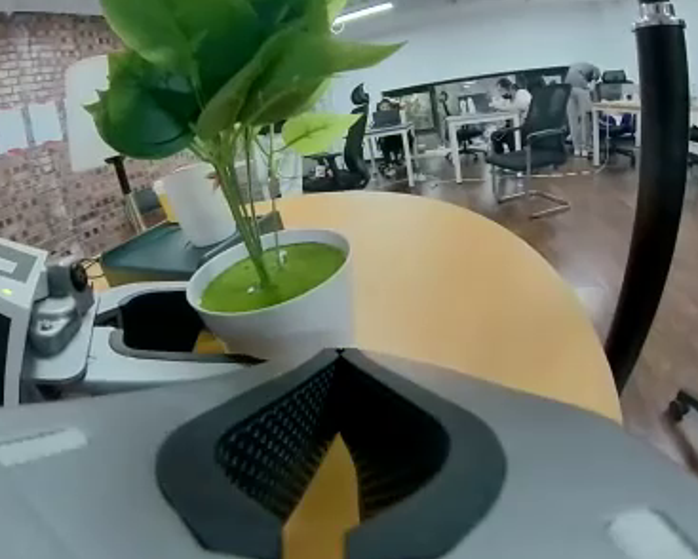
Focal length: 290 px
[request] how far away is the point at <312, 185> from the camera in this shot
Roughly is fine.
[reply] around 218cm
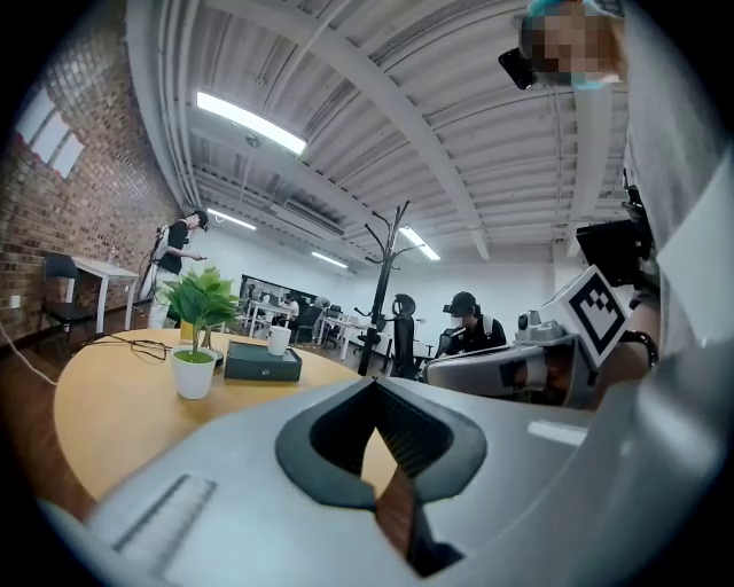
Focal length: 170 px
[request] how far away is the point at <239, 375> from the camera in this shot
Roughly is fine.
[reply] around 40cm
